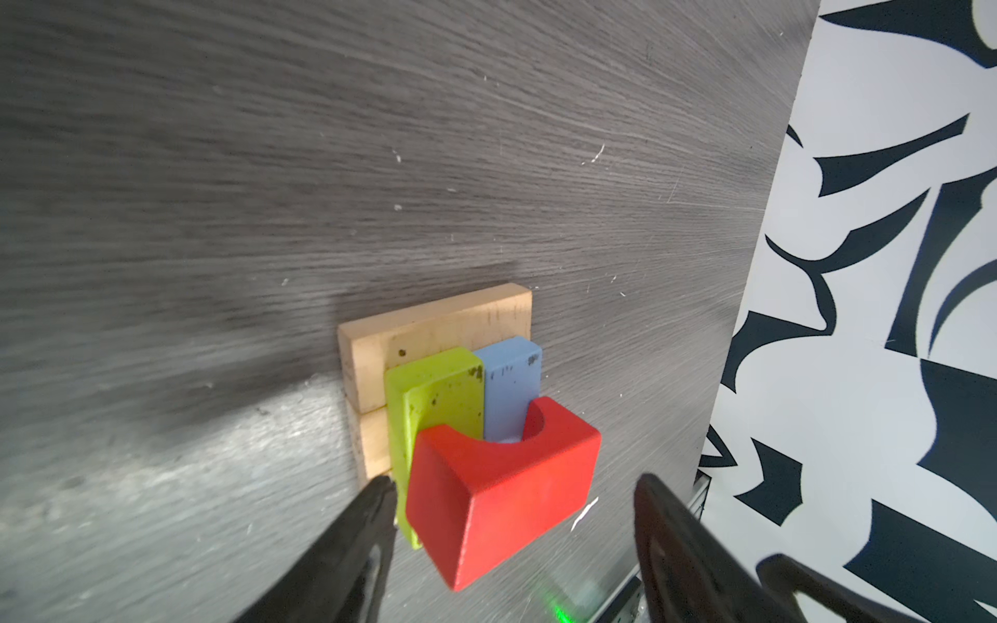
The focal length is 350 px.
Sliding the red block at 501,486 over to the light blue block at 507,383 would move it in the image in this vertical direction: up.
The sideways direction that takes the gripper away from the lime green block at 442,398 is right.
